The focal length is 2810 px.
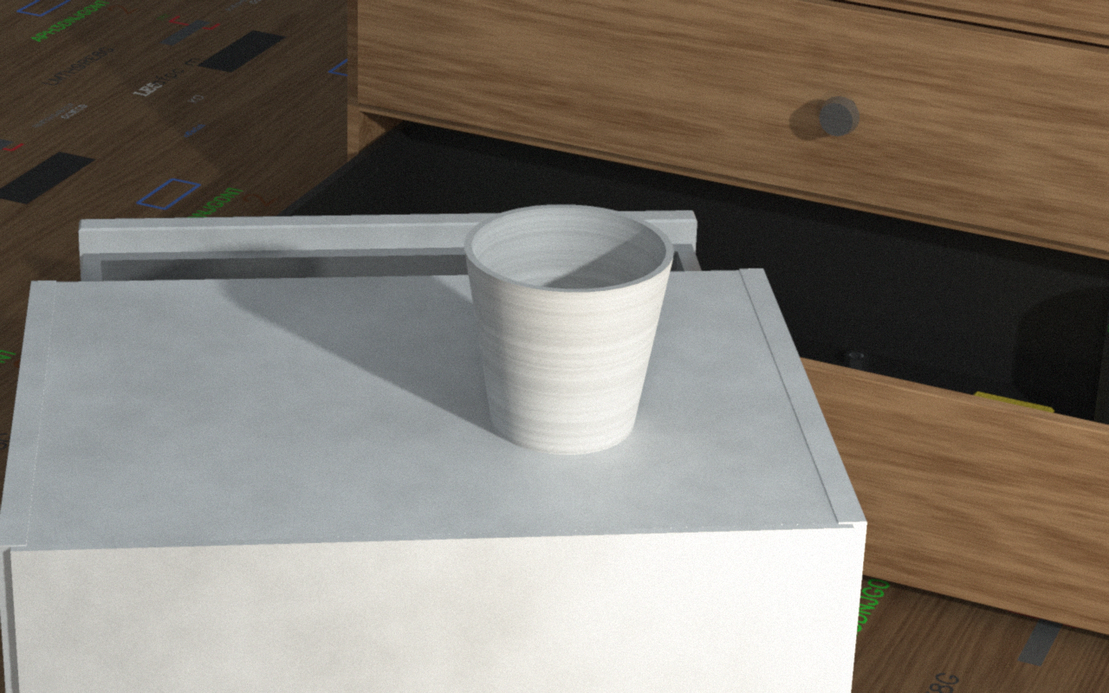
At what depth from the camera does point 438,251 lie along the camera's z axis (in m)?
1.312

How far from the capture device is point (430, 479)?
1.068 m

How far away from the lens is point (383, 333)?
117.8cm

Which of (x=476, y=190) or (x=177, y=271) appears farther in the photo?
(x=476, y=190)

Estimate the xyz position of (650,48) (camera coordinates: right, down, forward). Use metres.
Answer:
(0.067, -0.210, 1.979)

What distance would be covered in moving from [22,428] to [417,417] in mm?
154

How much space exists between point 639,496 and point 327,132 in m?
1.450

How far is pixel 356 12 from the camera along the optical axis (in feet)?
6.821

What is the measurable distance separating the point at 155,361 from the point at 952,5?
0.875 meters

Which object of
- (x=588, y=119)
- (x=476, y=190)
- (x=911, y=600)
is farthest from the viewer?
(x=476, y=190)

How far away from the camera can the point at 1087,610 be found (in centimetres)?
175.0

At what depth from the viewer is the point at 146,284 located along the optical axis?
121.2 centimetres

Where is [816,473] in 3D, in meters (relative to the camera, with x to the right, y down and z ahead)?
(0.101, 0.049, 1.082)

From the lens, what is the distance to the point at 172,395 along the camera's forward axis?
112.2cm

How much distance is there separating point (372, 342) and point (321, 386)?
1.76 inches

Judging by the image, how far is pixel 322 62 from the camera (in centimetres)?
262.1

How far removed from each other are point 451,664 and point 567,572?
0.189ft

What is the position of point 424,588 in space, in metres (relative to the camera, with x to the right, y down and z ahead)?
(-0.048, 0.089, 1.037)

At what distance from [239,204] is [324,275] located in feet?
3.393

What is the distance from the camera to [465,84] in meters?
2.052

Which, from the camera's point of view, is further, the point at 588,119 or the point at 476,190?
the point at 476,190

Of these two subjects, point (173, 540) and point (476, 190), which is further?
point (476, 190)

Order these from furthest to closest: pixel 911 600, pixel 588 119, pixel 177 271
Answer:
pixel 588 119, pixel 911 600, pixel 177 271
